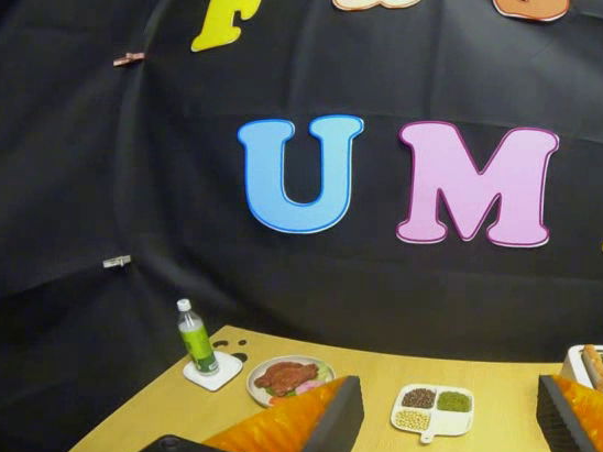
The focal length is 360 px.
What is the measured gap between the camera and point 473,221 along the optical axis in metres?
0.731

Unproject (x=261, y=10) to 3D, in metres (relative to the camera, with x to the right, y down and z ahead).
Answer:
(-0.190, -0.666, 0.843)

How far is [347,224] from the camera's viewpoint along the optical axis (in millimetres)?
864

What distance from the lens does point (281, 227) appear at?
0.945m

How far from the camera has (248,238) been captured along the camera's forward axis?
1003mm

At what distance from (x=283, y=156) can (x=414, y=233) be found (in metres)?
0.389

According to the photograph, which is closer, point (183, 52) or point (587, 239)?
point (587, 239)

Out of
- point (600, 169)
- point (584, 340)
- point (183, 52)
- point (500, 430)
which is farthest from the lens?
point (183, 52)

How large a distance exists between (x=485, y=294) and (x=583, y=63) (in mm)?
681

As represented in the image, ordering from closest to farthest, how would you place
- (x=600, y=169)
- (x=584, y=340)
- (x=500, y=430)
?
(x=500, y=430)
(x=600, y=169)
(x=584, y=340)

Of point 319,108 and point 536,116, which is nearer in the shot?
point 536,116

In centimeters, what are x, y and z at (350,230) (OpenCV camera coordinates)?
(11.7, 1.2, 86.4)

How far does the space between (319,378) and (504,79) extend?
0.877m

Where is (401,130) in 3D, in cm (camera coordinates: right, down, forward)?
(20.8, -24.6, 75.8)

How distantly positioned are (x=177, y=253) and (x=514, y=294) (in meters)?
1.010

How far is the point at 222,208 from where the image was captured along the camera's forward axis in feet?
3.337

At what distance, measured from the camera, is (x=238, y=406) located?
0.706 meters

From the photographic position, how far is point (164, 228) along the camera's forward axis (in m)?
1.154

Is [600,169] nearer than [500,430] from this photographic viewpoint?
No

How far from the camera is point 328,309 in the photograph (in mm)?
952

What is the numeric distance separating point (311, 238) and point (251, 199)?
20.5 cm

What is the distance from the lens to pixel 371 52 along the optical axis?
0.747 meters

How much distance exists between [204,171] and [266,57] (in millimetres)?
385
